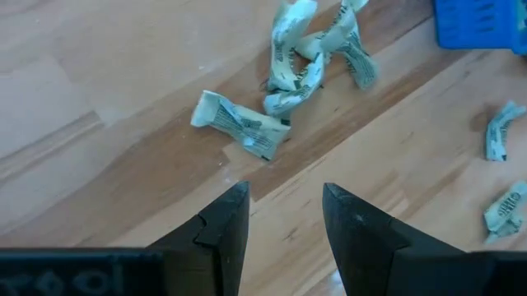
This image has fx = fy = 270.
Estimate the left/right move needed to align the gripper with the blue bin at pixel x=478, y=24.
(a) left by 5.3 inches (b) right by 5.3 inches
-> (b)
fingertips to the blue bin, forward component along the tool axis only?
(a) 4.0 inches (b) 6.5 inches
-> (a)
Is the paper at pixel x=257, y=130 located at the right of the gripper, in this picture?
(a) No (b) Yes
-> (a)
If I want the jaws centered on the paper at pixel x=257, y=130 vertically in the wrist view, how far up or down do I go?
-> up by 0.4 inches
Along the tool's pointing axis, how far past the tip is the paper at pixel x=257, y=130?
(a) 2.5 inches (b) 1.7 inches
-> (a)
